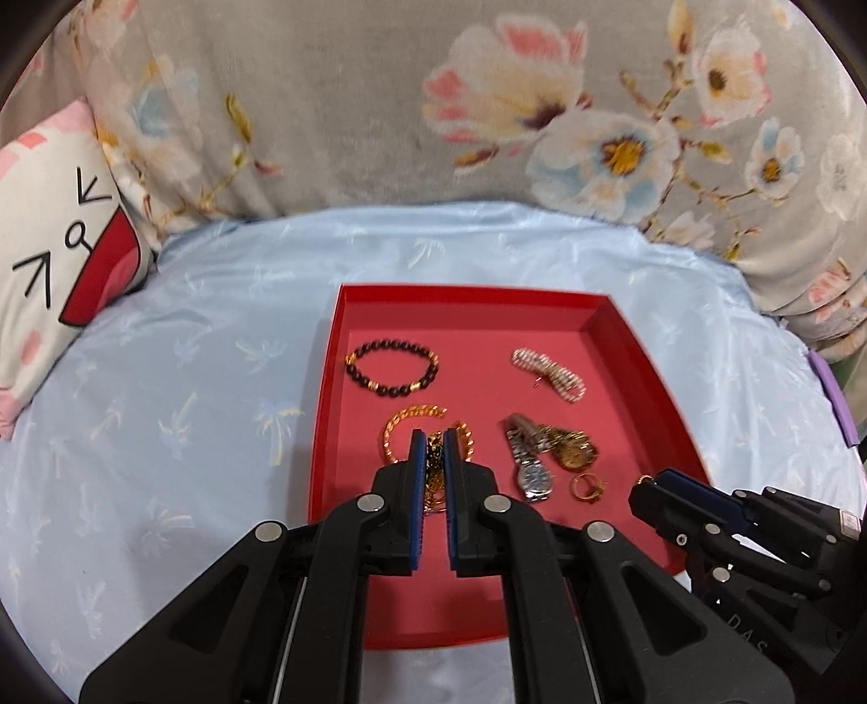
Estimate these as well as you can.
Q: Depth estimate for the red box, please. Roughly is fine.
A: about 23 cm
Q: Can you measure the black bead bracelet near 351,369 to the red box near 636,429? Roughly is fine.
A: about 24 cm
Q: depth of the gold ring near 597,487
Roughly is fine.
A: about 20 cm
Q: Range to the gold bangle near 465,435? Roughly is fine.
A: about 22 cm
